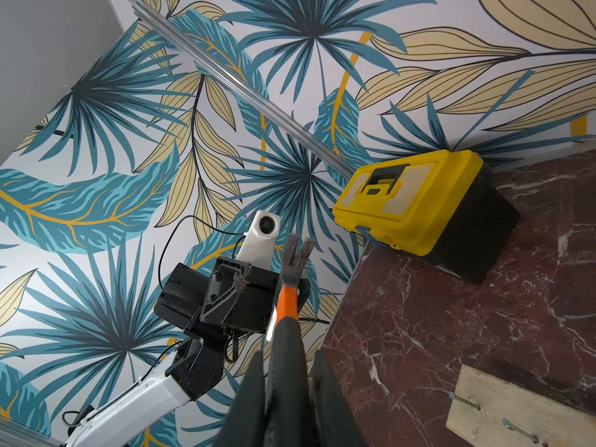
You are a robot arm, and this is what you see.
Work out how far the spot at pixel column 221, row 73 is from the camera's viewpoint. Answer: Depth: 75.0 centimetres.
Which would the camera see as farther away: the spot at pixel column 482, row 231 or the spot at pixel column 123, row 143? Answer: My answer is the spot at pixel column 123, row 143.
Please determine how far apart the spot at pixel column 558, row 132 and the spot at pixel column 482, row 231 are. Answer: Estimated: 22.1 centimetres.
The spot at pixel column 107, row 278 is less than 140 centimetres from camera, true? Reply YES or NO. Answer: YES
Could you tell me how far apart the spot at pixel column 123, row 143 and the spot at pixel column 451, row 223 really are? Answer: I'd say 79.0 centimetres.
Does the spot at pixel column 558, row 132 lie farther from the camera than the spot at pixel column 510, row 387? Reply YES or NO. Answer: YES
